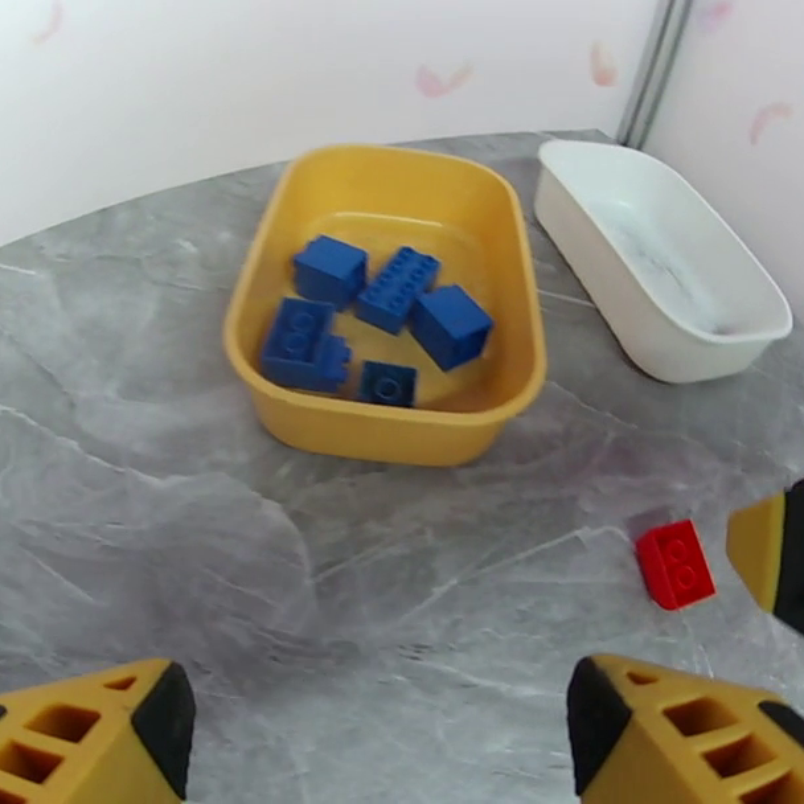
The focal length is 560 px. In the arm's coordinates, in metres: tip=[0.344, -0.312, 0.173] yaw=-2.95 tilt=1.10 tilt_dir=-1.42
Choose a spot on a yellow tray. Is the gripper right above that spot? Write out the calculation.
Yellow tray: pixel (247, 303)
Spot straight below the gripper: (350, 731)
Error right in the image ~ -0.064 m
Error up in the image ~ 0.201 m
Image right, in the arm's axes = (cos(yaw), sin(yaw)) = (cos(-2.95), sin(-2.95)) = (-0.982, -0.190)
Image up, in the arm's axes = (-sin(yaw), cos(yaw)) = (0.190, -0.982)
Move = error right * image right + error up * image up = -0.064 * (-0.982, -0.190) + 0.201 * (0.190, -0.982) = (0.101, -0.185) m
New position = tip + move = (0.344, -0.312) + (0.101, -0.185) = (0.445, -0.497) m
Length of the move = sqrt(0.101**2 + (-0.185)**2) = 0.211 m
Lined up (within 0.02 m)? 0.211 >= 0.02, so no
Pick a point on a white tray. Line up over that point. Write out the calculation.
White tray: pixel (624, 278)
Spot straight below the gripper: (350, 731)
Error right in the image ~ 0.172 m
Error up in the image ~ 0.261 m
Image right, in the arm's axes = (cos(yaw), sin(yaw)) = (cos(-2.95), sin(-2.95)) = (-0.982, -0.190)
Image up, in the arm's axes = (-sin(yaw), cos(yaw)) = (0.190, -0.982)
Move = error right * image right + error up * image up = 0.172 * (-0.982, -0.190) + 0.261 * (0.190, -0.982) = (-0.119, -0.289) m
New position = tip + move = (0.344, -0.312) + (-0.119, -0.289) = (0.225, -0.601) m
Length of the move = sqrt((-0.119)**2 + (-0.289)**2) = 0.313 m
Lined up before the move (within 0.02 m)? 0.313 >= 0.02, so no
